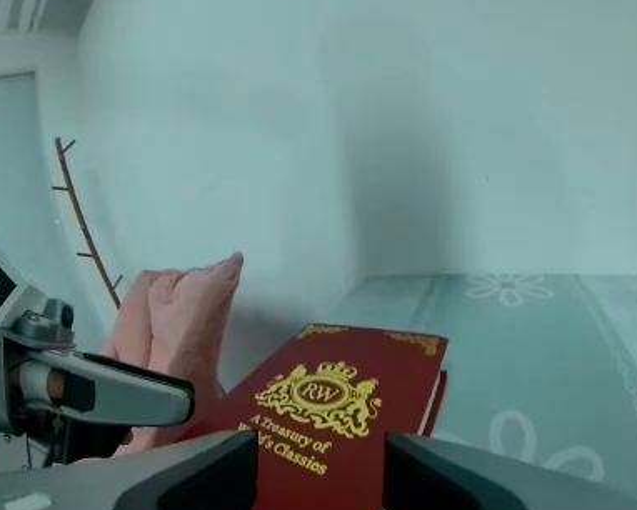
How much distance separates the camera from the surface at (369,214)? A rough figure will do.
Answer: The surface at (369,214) has a depth from the camera of 54 cm.
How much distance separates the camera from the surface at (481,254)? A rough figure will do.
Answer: The surface at (481,254) has a depth from the camera of 44 cm.
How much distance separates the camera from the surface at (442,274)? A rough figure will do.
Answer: The surface at (442,274) has a depth from the camera of 49 cm.
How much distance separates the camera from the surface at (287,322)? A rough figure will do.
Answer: The surface at (287,322) has a depth from the camera of 76 cm.
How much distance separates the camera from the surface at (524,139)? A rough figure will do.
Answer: The surface at (524,139) has a depth from the camera of 35 cm.
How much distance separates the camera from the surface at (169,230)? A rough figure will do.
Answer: The surface at (169,230) has a depth from the camera of 98 cm.
